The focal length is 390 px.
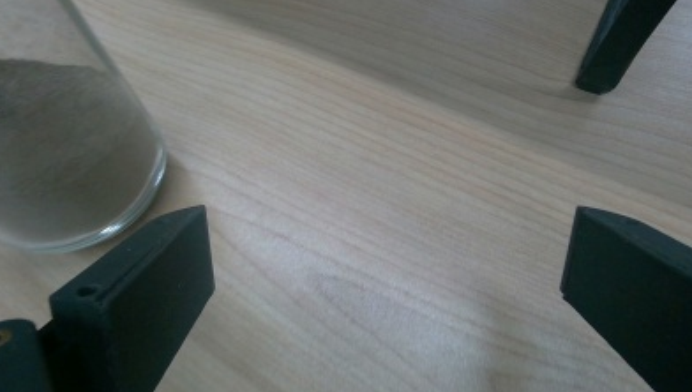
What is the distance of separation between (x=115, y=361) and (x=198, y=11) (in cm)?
23.6

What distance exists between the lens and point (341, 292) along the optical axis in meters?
0.15

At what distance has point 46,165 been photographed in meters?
0.12

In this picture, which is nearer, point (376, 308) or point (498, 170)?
point (376, 308)

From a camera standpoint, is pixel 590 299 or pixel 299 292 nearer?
pixel 590 299

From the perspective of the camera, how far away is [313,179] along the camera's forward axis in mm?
173

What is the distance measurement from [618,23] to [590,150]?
0.06 meters

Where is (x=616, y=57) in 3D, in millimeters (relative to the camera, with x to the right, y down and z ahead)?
(124, -63, 172)

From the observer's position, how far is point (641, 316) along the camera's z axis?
7.3cm

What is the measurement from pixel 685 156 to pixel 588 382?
120 mm

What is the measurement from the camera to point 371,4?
0.24 m

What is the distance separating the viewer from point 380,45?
0.22 m

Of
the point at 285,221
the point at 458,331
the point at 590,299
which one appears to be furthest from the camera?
the point at 285,221

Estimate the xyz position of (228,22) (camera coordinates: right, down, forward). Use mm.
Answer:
(-72, -106, 235)

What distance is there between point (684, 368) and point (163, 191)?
7.03 inches

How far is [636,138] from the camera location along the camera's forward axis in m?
0.18

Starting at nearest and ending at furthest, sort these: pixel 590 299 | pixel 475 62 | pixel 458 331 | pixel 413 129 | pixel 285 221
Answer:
pixel 590 299, pixel 458 331, pixel 285 221, pixel 413 129, pixel 475 62

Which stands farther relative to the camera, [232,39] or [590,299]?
[232,39]

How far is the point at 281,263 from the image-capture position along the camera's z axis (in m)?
0.15

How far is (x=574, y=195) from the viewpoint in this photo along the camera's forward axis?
0.16 meters

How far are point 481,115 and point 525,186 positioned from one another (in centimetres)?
4.4

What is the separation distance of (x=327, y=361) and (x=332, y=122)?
109 millimetres

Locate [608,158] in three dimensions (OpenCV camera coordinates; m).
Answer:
(0.121, -0.018, 0.174)
